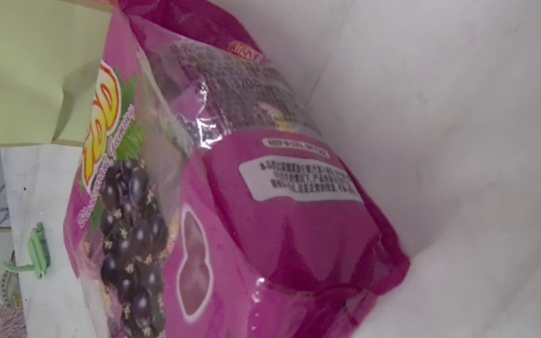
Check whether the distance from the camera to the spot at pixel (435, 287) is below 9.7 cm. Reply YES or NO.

NO

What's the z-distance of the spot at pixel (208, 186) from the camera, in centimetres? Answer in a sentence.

The spot at pixel (208, 186) sits 12.8 cm from the camera.

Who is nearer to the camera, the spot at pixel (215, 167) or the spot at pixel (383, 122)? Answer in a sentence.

Between the spot at pixel (215, 167) and the spot at pixel (383, 122), the lens is nearest to the spot at pixel (215, 167).

